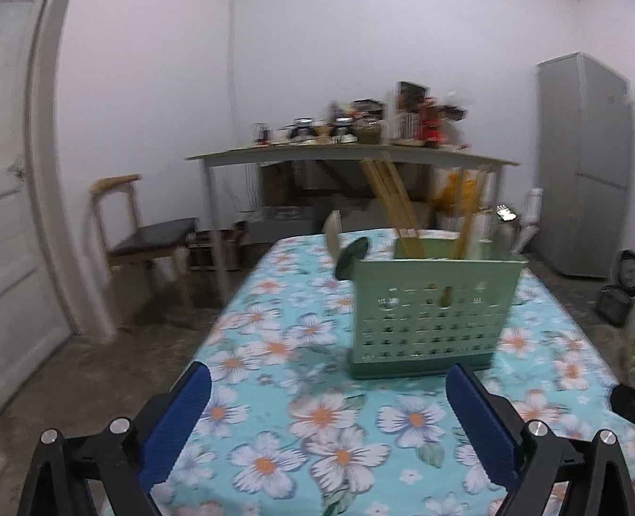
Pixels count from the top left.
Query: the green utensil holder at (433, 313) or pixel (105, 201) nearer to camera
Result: green utensil holder at (433, 313)
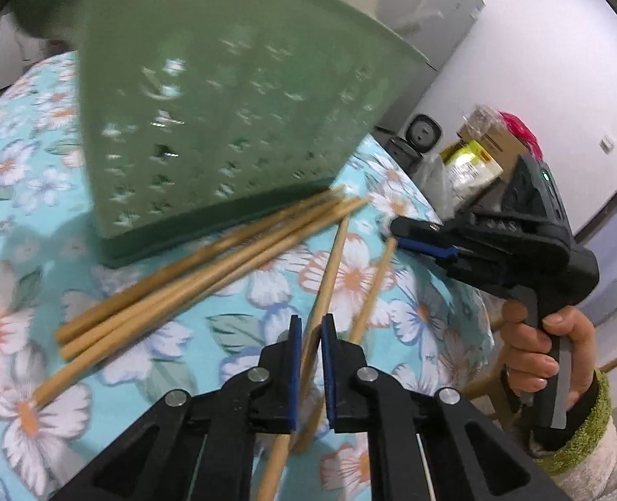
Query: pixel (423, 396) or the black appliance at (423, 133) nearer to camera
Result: pixel (423, 396)
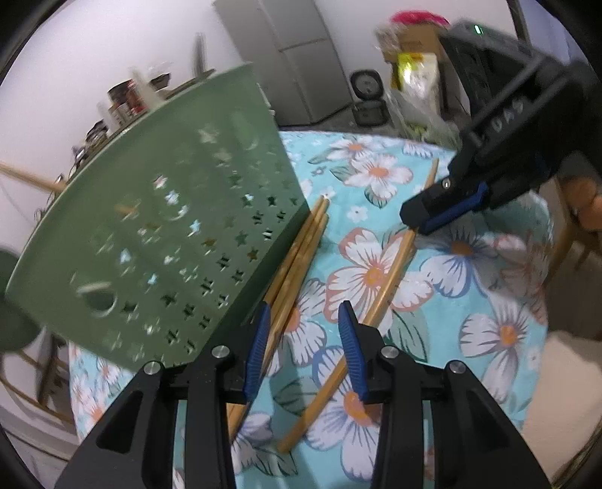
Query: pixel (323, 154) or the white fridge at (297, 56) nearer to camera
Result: pixel (323, 154)
